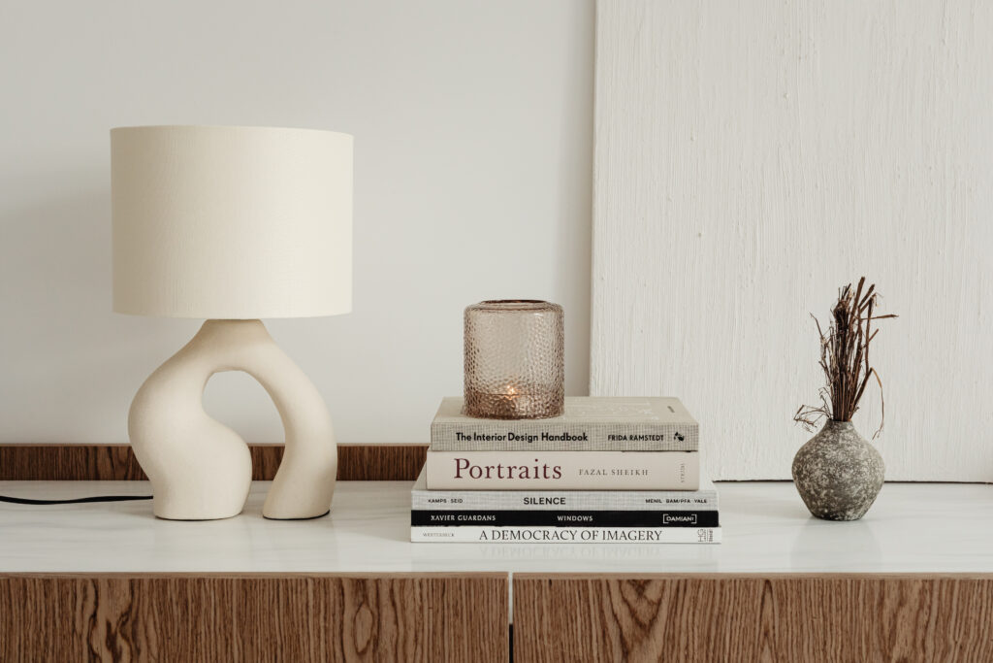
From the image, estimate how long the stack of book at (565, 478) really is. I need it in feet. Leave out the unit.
0.8
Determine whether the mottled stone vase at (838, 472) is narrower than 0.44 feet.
yes
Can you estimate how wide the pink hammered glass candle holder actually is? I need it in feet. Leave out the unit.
0.3
